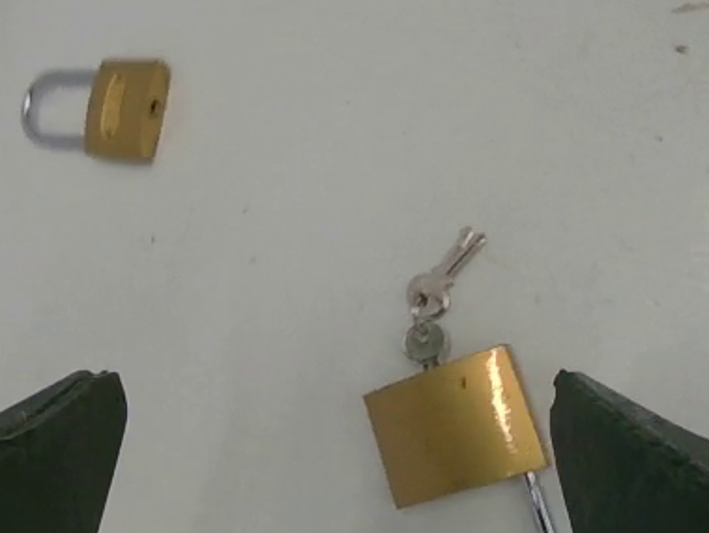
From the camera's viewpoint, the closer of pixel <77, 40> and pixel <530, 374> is pixel <530, 374>.
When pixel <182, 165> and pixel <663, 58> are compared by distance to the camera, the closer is pixel <663, 58>.
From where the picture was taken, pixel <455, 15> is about 13.3 in away.
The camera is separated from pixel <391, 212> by 13.3 in.
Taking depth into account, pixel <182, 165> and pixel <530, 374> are 8.7 in apart.
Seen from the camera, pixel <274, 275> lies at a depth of 14.3 in.
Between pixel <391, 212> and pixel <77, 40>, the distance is 10.1 in.
